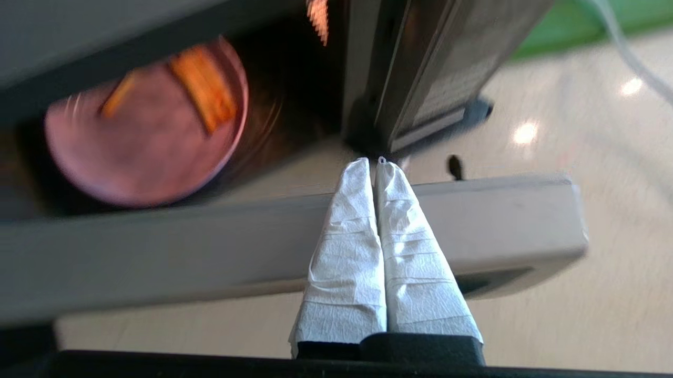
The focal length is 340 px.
Distance of pixel (636, 53) from the lens, in millimetres?
=> 449 mm
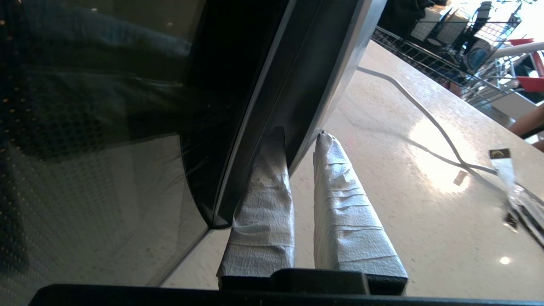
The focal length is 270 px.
Distance of pixel (400, 19) from the lens, in millimetres?
=> 945 mm
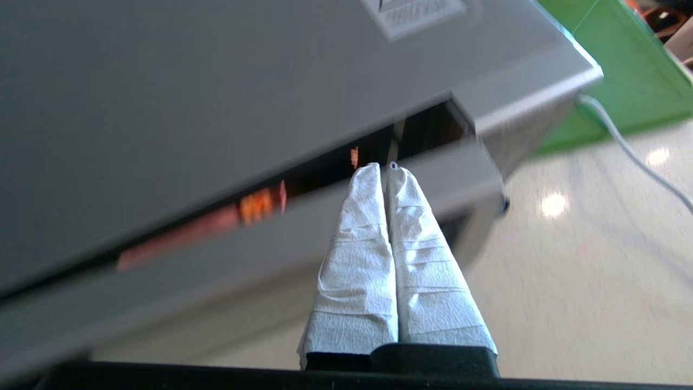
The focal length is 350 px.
Distance of pixel (593, 285) from the lens, in millimetres?
=> 436 mm
